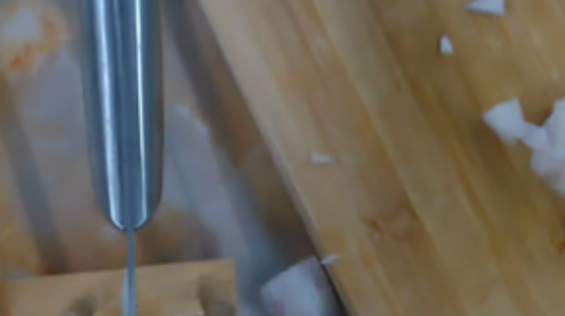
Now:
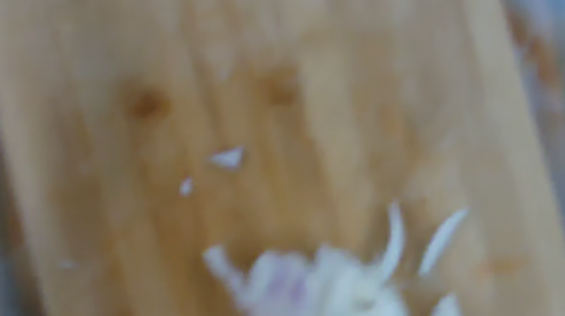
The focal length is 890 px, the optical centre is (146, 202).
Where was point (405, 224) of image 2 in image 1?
out of view
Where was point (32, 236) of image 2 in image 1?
[274, 133]
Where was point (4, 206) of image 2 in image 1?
[226, 111]
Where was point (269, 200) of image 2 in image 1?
[545, 43]
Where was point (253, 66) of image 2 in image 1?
out of view
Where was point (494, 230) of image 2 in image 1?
out of view
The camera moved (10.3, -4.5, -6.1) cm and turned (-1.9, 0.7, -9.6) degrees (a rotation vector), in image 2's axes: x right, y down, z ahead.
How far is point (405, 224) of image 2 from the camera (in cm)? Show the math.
In image 1: out of view, so can't triangulate
Depth ≈ 40.9 cm
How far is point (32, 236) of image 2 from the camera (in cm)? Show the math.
In image 1: (274, 133)
Lens distortion: small
With the camera's turn undone = (274, 133) rotated by (1.9, -0.7, 9.6) degrees = (275, 125)
Shift in x = 275 - 32 = 243 px
Pixels from centre = 275 - 146 = 129 px
Depth = (focal length · move right - pixels from centre · move ahead) / shift = (890 · 10.3 - 129 · (-6.1)) / 243 = (9167 - (-786.9)) / 243 = 9953.9 / 243 = 41.0 cm
